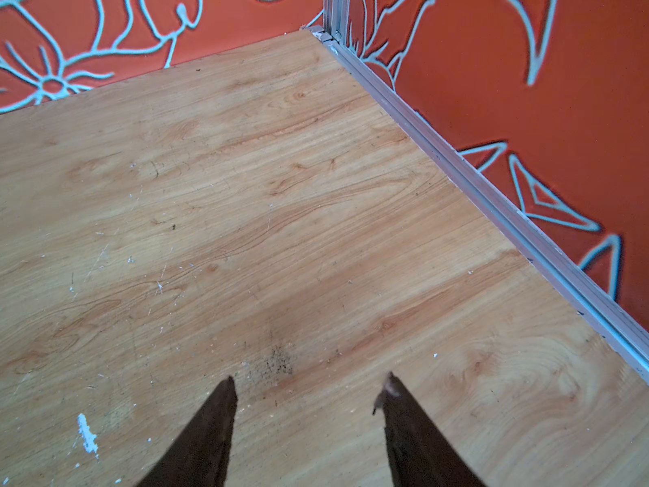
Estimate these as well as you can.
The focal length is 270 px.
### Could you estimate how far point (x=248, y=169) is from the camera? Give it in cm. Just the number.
30.2

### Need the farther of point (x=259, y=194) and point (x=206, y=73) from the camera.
point (x=206, y=73)

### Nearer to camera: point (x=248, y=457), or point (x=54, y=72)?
point (x=248, y=457)

